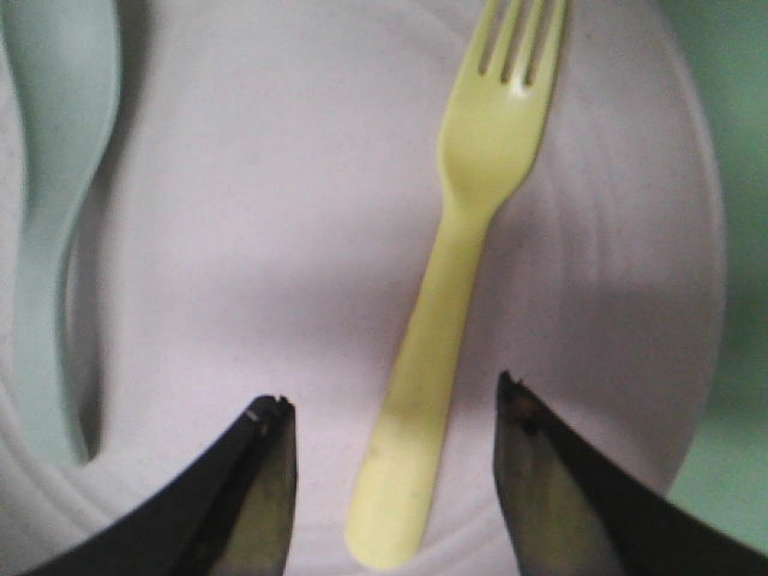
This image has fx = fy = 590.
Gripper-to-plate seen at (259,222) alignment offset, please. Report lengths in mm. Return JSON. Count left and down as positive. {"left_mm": 38, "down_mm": -25}
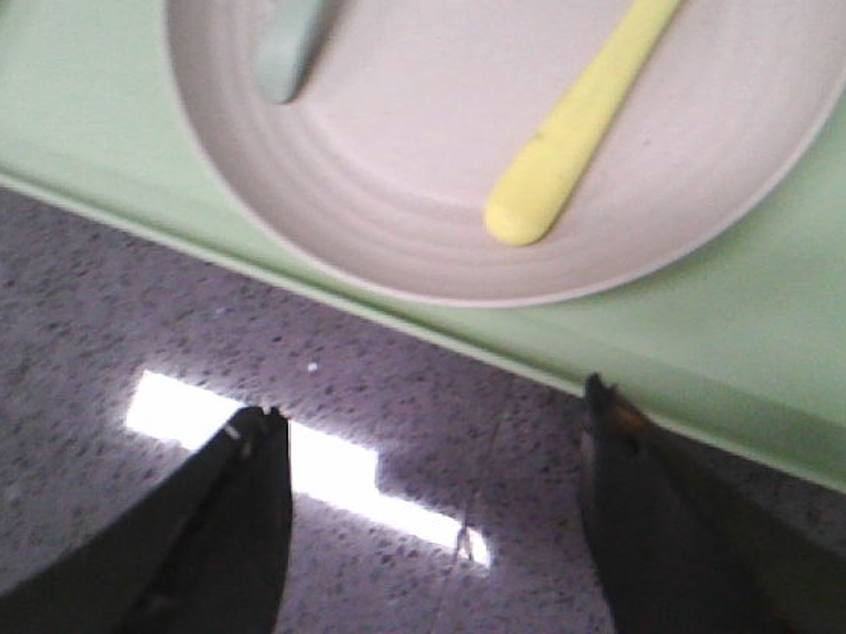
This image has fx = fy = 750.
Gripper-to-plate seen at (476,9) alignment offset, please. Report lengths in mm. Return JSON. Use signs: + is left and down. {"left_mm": -17, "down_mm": -57}
